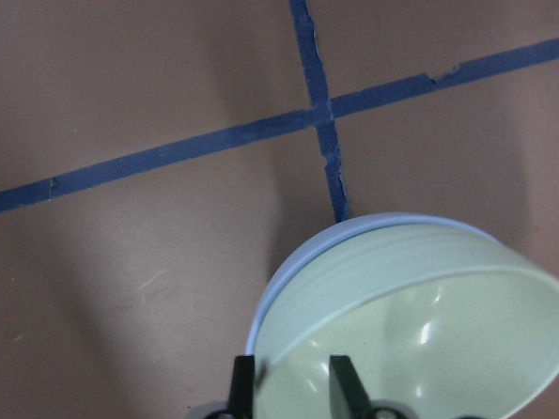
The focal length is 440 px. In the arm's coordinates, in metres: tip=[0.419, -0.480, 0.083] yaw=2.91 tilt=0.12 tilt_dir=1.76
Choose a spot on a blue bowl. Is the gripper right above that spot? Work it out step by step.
Blue bowl: pixel (296, 260)
Spot straight below the gripper: (274, 296)
Gap right in the picture ≈ 0.006 m
Gap up in the picture ≈ 0.034 m
Picture right, in the arm's axes = (cos(yaw), sin(yaw)) = (cos(2.91), sin(2.91)) = (-0.973, 0.230)
Picture up, in the arm's axes = (-sin(yaw), cos(yaw)) = (-0.230, -0.973)
Move = gap right · picture right + gap up · picture up = 0.006 · (-0.973, 0.230) + 0.034 · (-0.230, -0.973) = (-0.014, -0.032) m
New position = tip + move = (0.419, -0.480) + (-0.014, -0.032) = (0.405, -0.512) m
Length of the move = √((-0.014)² + (-0.032)²) = 0.035 m
Lined up (within 0.02 m)? 0.035 ≥ 0.02, so no
